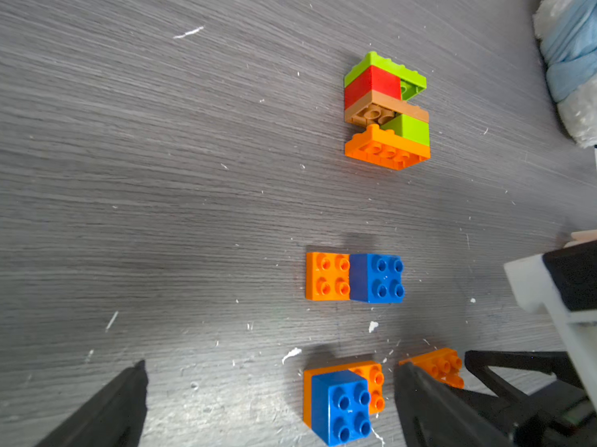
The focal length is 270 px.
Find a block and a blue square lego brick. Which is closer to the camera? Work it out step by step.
Block: pixel (328, 267), depth ≈ 18.7 cm
Blue square lego brick: pixel (341, 424), depth ≈ 15.7 cm
Compare the depths: 15.7 < 18.7
Closer: blue square lego brick
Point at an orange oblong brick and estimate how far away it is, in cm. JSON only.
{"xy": [376, 145], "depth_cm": 20.9}
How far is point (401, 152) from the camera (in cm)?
21.9
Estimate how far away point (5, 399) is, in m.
0.122
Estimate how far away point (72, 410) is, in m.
0.131
